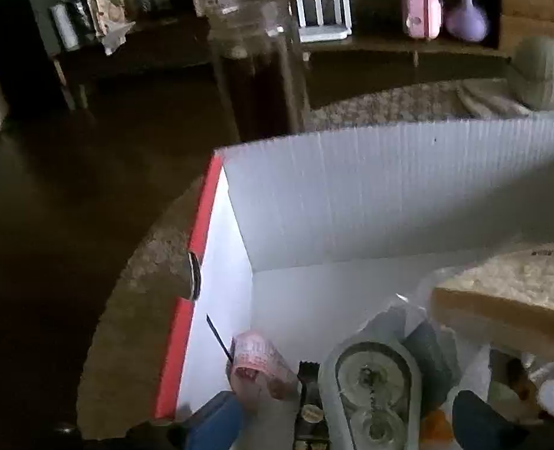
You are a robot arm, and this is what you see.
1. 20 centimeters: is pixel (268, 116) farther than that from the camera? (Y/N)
Y
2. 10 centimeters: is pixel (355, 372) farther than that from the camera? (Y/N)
Y
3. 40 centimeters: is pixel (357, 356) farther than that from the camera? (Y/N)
N
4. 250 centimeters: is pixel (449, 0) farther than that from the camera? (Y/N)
N
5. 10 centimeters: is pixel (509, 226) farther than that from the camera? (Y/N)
Y
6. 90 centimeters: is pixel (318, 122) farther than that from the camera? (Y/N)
N
